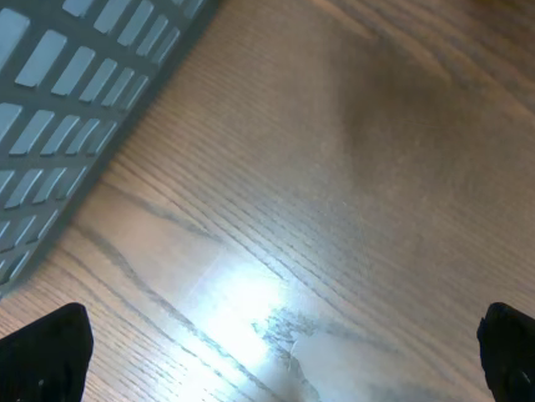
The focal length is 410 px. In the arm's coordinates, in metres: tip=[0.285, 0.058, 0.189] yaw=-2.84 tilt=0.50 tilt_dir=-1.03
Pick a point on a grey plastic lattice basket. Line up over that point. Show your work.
Grey plastic lattice basket: pixel (30, 44)
Spot straight below the gripper: (314, 239)
Error right in the image ≈ -0.107 m
Error up in the image ≈ 0.090 m
Image right, in the arm's axes = (cos(yaw), sin(yaw)) = (cos(-2.84), sin(-2.84)) = (-0.955, -0.297)
Image up, in the arm's axes = (-sin(yaw), cos(yaw)) = (0.297, -0.955)
Move = error right · image right + error up · image up = -0.107 · (-0.955, -0.297) + 0.090 · (0.297, -0.955) = (0.129, -0.054) m
New position = tip + move = (0.285, 0.058) + (0.129, -0.054) = (0.414, 0.004) m
Length of the move = √(0.129² + (-0.054)²) = 0.140 m
Lined up before moving (within 0.02 m)? 0.140 ≥ 0.02, so no
